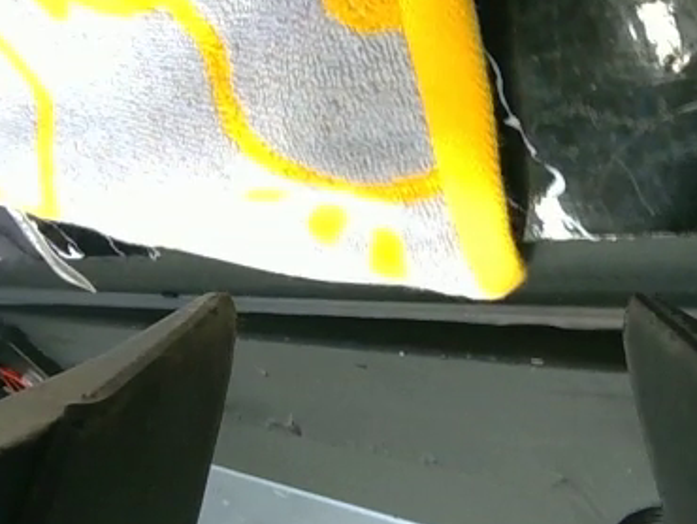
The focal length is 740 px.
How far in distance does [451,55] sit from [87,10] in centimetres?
10.5

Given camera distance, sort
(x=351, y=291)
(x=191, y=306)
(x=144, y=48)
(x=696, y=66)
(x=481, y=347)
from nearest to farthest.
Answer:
(x=696, y=66), (x=191, y=306), (x=144, y=48), (x=481, y=347), (x=351, y=291)

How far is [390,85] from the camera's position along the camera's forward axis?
0.151 meters

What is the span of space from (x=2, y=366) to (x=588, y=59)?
49.4cm

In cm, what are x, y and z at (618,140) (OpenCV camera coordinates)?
(5.0, -2.2, 13.0)

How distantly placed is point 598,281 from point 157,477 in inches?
4.72

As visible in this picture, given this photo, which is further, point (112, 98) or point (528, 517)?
point (528, 517)

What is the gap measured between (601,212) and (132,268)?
221 millimetres

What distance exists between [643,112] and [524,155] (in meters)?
0.028

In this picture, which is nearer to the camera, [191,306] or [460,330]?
[191,306]

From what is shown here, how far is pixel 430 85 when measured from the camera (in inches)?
5.64

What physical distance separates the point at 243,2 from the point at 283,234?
77 mm

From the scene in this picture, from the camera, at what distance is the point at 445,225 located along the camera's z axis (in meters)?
0.173

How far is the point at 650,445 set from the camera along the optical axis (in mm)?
131

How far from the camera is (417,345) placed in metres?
0.230

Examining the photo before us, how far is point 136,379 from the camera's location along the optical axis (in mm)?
106

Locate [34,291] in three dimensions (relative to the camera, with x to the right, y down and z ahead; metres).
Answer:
(-0.170, 0.015, 0.428)

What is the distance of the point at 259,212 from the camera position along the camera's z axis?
21.7cm

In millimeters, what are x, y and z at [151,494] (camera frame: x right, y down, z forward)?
(-28, 33, 113)

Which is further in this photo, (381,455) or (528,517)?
(381,455)

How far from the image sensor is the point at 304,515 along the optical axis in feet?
1.449

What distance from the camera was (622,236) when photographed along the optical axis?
0.484ft

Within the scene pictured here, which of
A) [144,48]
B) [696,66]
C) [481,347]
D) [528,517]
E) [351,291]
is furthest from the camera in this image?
[528,517]
